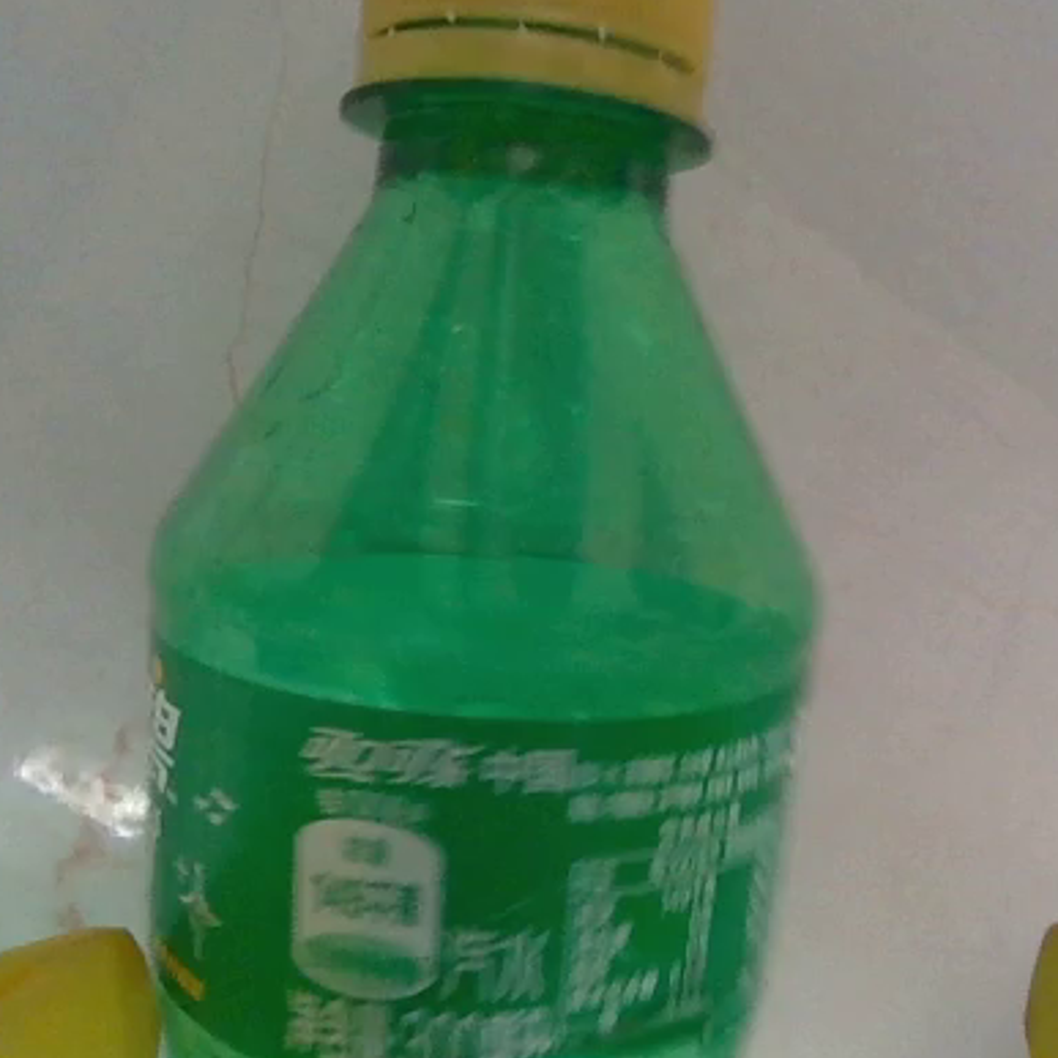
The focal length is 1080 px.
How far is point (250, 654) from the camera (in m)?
0.077
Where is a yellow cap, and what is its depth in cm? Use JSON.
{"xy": [567, 9], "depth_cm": 8.1}
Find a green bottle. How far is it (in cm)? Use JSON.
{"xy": [482, 597], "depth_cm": 7.7}
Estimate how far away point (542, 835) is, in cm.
7.7
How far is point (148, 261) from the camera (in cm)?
12.2
